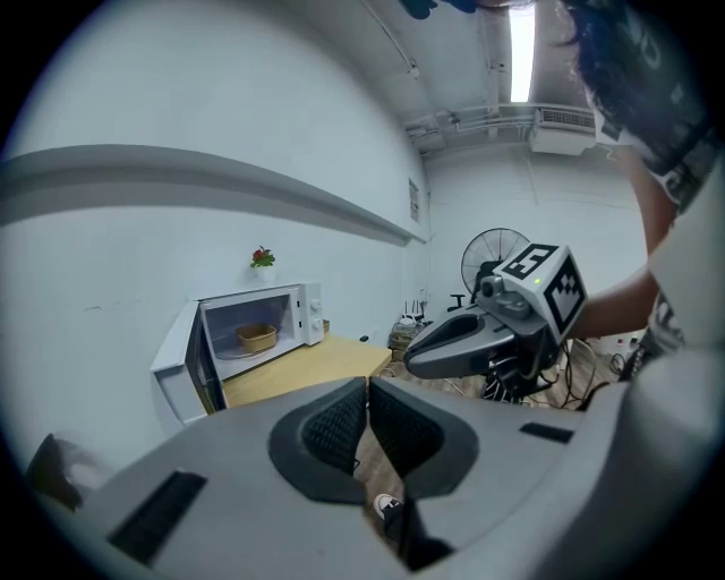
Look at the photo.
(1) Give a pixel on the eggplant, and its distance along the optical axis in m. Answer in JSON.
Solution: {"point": null, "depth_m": null}
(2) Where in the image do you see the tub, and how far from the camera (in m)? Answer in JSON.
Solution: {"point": [257, 338], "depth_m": 0.49}
